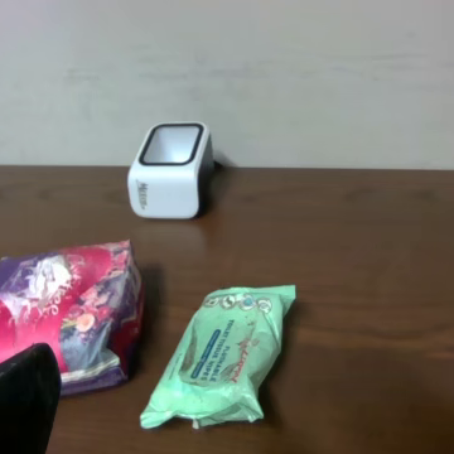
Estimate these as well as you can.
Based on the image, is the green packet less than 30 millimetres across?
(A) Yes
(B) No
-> (B) No
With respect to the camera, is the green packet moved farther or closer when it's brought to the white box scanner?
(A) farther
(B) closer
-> (A) farther
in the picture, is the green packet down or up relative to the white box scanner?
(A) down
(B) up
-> (A) down
